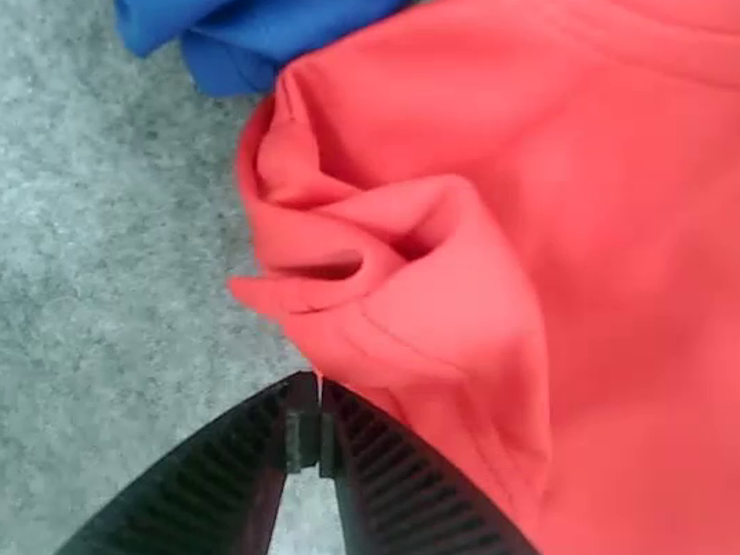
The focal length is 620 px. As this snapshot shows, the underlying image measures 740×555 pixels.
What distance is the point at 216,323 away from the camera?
157mm

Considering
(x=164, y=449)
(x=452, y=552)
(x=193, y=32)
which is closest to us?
(x=452, y=552)

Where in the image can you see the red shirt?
[566,236]

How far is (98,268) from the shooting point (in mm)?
150

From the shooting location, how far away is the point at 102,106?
13.3 centimetres

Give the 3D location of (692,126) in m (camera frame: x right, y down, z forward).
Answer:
(0.064, -0.030, 0.127)

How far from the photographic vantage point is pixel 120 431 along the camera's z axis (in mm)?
172

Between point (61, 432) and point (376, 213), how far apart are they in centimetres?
11.6

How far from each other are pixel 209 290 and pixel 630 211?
98 millimetres

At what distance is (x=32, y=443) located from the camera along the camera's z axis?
0.173m

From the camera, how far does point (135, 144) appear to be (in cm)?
13.7

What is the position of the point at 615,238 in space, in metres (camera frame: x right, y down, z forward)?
(0.053, -0.009, 0.137)

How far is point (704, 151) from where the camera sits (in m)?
0.129

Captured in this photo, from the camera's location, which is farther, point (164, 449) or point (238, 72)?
point (164, 449)

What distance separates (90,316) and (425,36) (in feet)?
0.347

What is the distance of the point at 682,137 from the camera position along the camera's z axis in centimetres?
12.8

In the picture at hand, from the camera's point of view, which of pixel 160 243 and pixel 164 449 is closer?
pixel 160 243
